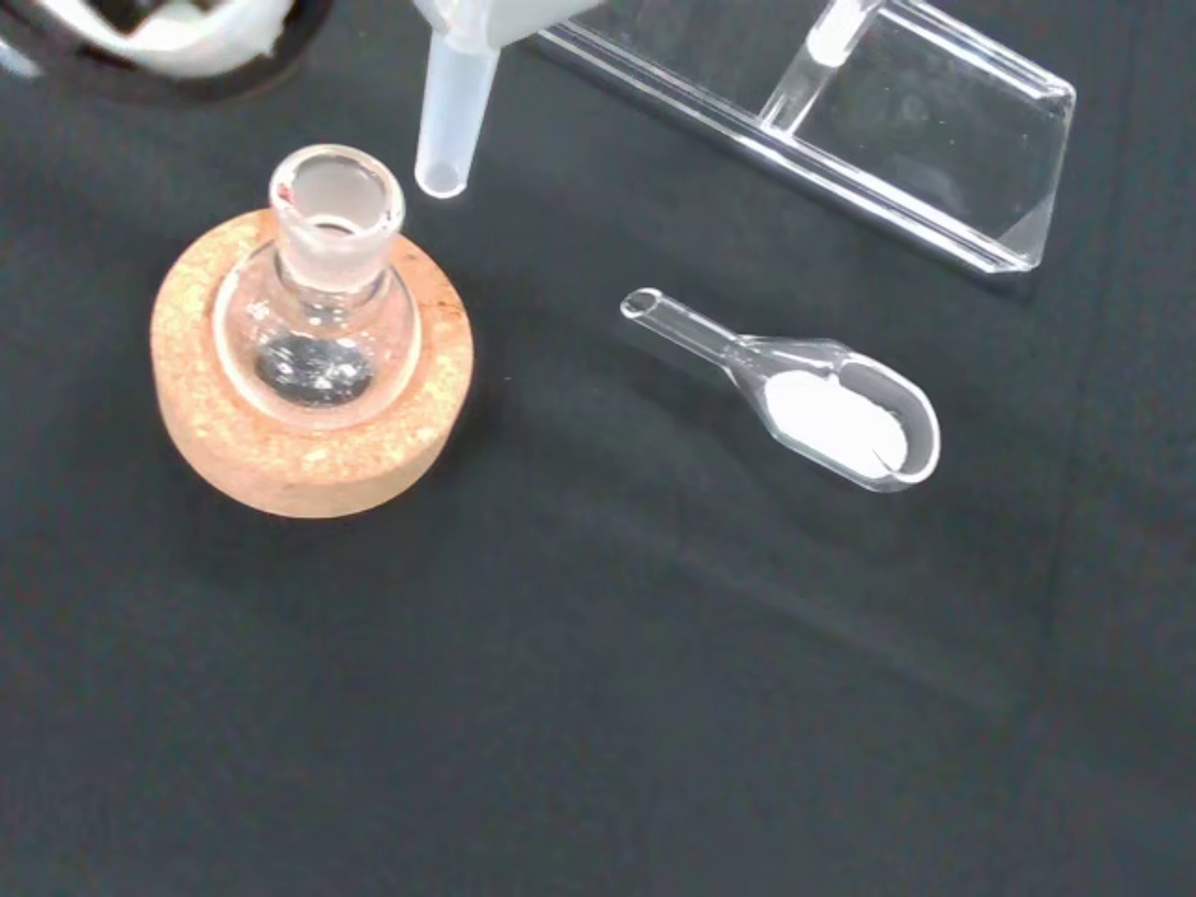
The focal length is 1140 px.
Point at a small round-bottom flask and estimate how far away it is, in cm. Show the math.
Location: (318, 318)
Edge pixels: (221, 287), (406, 287)
Size in pixels = 406 − 221 = 185 px
Real size ≈ 4.5 cm
Depth = focal length × real size / size in pixels = 1140 × 4.5 / 185 = 27.7 cm
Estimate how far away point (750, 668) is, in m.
0.327
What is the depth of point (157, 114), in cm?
33.3
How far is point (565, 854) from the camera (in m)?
0.292
